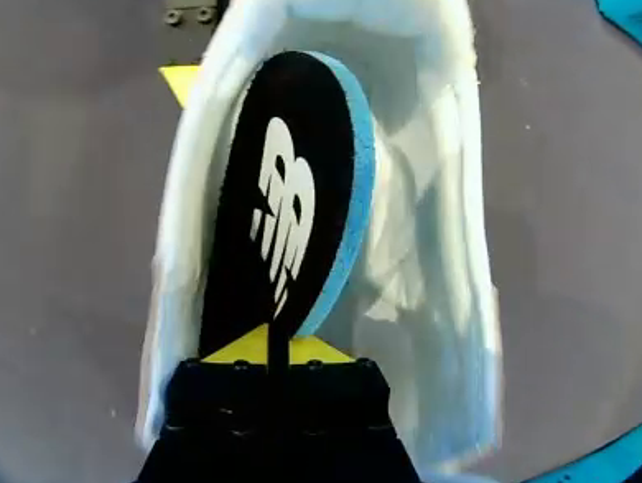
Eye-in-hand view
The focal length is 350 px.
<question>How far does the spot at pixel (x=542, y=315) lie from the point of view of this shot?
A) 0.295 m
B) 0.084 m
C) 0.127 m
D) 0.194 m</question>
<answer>D</answer>
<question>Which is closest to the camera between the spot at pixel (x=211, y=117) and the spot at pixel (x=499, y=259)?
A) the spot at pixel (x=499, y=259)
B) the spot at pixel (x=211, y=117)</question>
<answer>B</answer>
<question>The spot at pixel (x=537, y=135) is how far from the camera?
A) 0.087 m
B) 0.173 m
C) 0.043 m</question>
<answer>B</answer>
